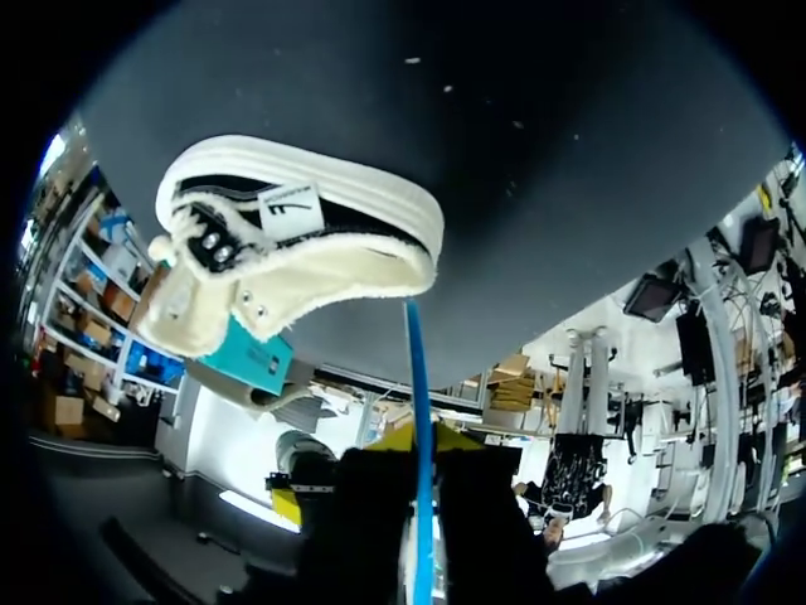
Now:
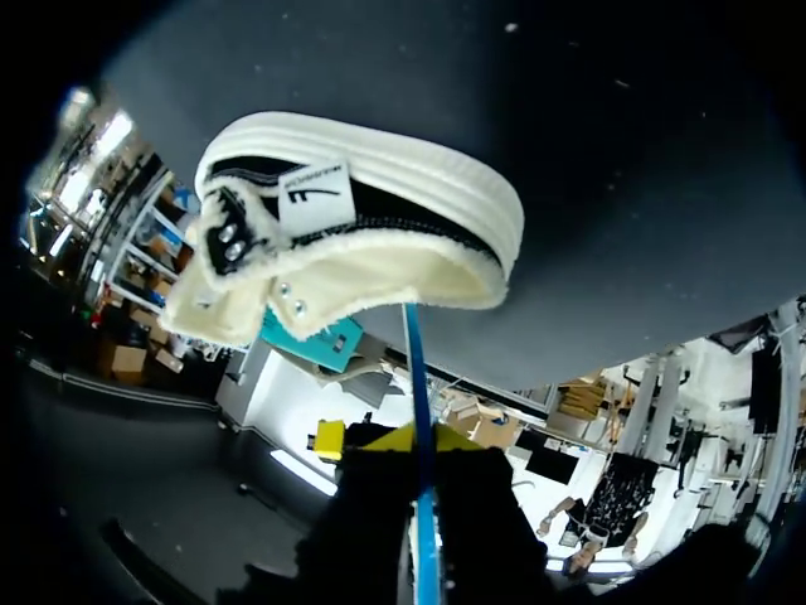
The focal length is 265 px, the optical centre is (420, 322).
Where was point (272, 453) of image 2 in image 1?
[221, 495]
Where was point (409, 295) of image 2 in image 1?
[357, 290]
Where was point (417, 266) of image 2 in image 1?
[363, 266]
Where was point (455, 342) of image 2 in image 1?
[386, 344]
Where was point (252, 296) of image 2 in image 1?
[216, 305]
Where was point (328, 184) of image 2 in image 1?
[301, 200]
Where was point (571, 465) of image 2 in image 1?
[516, 456]
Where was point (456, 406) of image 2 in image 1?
[391, 417]
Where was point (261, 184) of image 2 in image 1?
[236, 200]
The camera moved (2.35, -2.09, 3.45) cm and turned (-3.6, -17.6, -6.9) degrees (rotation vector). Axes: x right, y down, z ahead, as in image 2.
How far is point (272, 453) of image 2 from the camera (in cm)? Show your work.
Match in image 1: (221, 495)
Lens distortion: too large to triangulate
Depth ≈ 334.8 cm
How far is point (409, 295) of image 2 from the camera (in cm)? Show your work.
Match in image 1: (357, 290)
Lens distortion: small
Corrected for the turn = (357, 290) rotated by (3.6, 17.6, 6.9) degrees = (444, 271)
Disparity in x = 444 - 409 = 35 px
Pixels from centre = 444 - 420 = 24 px
Depth = (focal length * move right - pixels from centre * move ahead) / disparity = (265 * 2.35 - 24 * 3.45) / 35 = (622.75 - 82.8) / 35 = 539.95 / 35 = 15.4 cm
